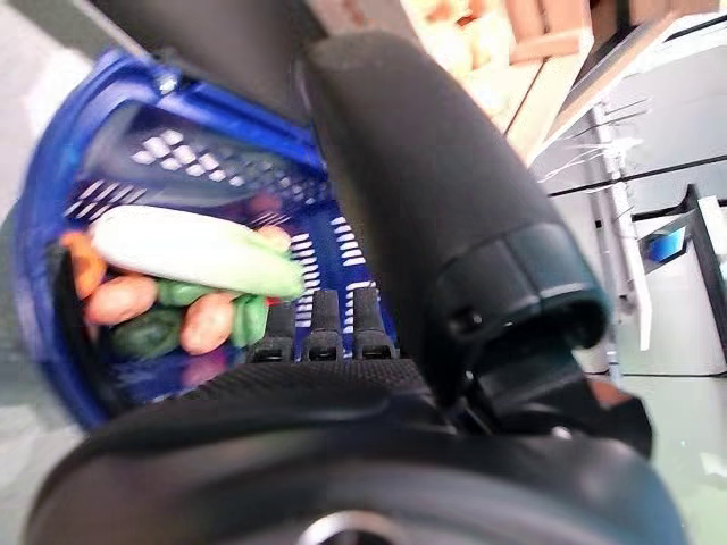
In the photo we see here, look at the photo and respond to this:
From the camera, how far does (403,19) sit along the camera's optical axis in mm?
348

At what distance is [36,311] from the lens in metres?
0.195

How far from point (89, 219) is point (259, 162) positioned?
0.660 ft

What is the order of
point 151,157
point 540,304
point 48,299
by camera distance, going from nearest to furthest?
point 540,304 < point 48,299 < point 151,157

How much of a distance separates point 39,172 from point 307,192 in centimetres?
33.1

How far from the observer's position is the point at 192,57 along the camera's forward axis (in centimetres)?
57.0

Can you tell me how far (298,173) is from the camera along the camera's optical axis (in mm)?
437

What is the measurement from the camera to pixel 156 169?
36.1 centimetres

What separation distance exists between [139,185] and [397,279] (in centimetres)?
40.9

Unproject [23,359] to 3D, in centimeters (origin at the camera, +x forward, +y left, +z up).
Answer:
(40.8, 40.1, -11.4)

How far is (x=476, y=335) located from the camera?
0.054 metres

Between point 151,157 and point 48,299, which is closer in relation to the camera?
point 48,299

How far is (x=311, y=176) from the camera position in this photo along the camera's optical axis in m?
0.455

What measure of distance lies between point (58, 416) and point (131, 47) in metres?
0.553

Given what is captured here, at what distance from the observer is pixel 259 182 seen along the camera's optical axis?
0.441 metres

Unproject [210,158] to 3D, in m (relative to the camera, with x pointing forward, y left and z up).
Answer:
(0.365, 0.156, 0.112)

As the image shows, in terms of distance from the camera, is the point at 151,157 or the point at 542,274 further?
the point at 151,157
